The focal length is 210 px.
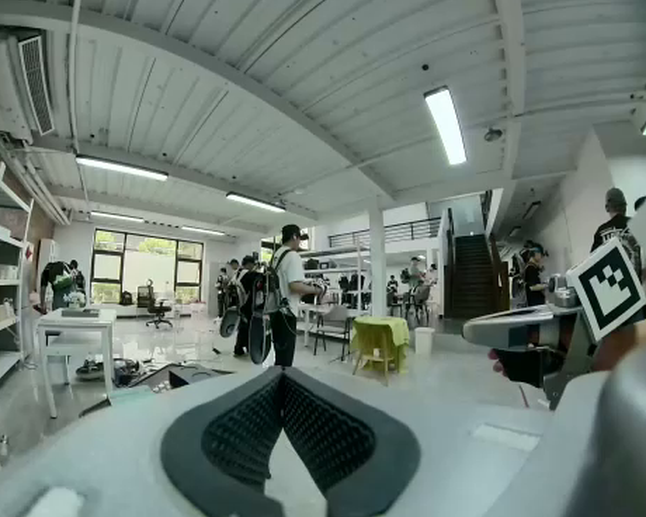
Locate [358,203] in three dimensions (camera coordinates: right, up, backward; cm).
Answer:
(77.2, 116.7, -449.3)

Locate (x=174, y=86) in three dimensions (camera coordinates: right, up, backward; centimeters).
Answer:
(-126.6, 163.4, -134.0)

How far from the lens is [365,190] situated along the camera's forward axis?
3.959 metres

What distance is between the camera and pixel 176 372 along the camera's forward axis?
68.5cm

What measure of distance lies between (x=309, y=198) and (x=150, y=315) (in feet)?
17.167

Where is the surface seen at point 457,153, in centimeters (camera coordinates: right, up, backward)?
(148.1, 111.3, -207.5)

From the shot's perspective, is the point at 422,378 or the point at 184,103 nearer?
the point at 184,103

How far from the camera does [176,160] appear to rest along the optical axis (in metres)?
2.449

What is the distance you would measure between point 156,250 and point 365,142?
544.8 cm

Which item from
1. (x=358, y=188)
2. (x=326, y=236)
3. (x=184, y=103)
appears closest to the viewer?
(x=184, y=103)

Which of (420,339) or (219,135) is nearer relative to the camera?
(219,135)

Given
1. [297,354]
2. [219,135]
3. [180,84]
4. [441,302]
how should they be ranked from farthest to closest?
1. [441,302]
2. [297,354]
3. [219,135]
4. [180,84]

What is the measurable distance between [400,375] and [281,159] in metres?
3.270

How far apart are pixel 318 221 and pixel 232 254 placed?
106.56 inches

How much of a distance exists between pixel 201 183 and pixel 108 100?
70.64 inches

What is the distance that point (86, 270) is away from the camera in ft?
10.875

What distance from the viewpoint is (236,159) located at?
2.715m

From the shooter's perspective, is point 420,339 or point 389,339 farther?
point 420,339

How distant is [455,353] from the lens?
10.320 ft

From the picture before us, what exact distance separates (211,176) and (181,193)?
977 millimetres

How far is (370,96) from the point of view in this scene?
181.5 cm

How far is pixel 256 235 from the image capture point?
5630mm

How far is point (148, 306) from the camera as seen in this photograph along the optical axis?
12.997ft
